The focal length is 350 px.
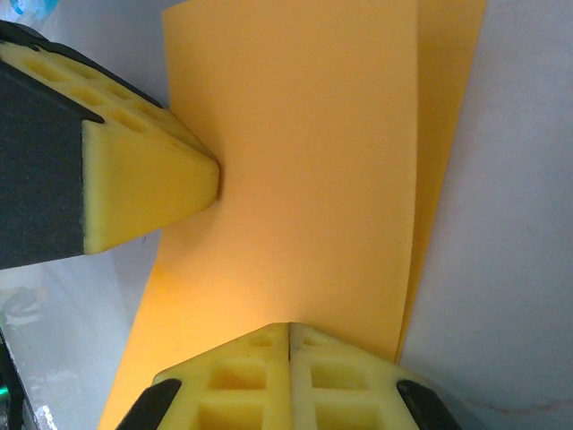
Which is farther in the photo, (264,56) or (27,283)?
(27,283)

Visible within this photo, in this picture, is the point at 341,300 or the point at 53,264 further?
the point at 53,264

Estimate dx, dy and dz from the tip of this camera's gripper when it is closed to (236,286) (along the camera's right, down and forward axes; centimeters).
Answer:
(-1.7, -1.1, 1.9)

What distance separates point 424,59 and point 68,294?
9.53 inches

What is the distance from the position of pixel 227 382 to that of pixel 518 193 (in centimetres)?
6.7

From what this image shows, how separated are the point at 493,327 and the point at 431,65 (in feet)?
0.170

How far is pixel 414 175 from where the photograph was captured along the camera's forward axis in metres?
0.073

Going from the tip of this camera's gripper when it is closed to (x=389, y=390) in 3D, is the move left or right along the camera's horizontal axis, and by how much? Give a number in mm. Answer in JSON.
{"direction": "right", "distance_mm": 17}

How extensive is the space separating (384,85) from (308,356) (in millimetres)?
60

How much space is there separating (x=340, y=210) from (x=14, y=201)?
7.9 cm

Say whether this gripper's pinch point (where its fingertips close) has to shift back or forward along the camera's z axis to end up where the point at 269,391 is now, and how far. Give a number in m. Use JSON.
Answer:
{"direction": "back", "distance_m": 0.033}

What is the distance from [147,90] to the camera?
0.144 metres

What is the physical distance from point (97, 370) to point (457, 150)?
21.7 centimetres

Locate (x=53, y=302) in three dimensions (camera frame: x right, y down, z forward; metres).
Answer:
(-0.165, 0.062, 0.248)

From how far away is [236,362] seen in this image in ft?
0.235

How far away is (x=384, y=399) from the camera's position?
0.192ft

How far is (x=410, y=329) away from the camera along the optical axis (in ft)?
0.248

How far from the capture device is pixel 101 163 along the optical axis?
0.274ft

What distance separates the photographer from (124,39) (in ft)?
0.511

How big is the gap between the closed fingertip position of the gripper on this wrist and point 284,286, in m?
0.015

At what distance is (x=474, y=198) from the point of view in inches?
2.60

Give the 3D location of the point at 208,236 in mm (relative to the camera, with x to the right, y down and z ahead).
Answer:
(-26, 7, 121)

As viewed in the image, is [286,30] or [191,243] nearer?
[286,30]

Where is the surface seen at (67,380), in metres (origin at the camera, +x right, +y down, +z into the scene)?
(-0.147, 0.112, 0.236)

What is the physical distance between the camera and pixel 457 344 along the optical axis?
0.069 metres

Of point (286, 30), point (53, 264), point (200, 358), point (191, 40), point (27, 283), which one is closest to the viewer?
point (200, 358)

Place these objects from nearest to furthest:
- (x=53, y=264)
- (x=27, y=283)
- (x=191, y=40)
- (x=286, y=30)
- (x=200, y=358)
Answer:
(x=200, y=358) → (x=286, y=30) → (x=191, y=40) → (x=53, y=264) → (x=27, y=283)
